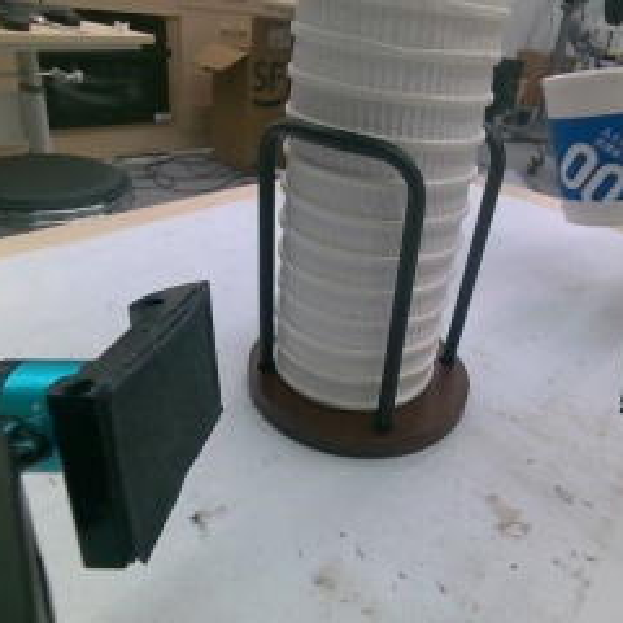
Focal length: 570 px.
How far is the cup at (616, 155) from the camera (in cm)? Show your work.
True size ≈ 9.1 cm
Edge pixels: (616, 68), (616, 224)
Apparent size = 224 − 68 = 156 px
Distance = focal length × true size ÷ apparent size = 570 × 9.1 ÷ 156 = 33.2 cm
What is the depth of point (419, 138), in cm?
19.1
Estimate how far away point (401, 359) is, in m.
0.220
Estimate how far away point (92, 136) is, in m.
2.437
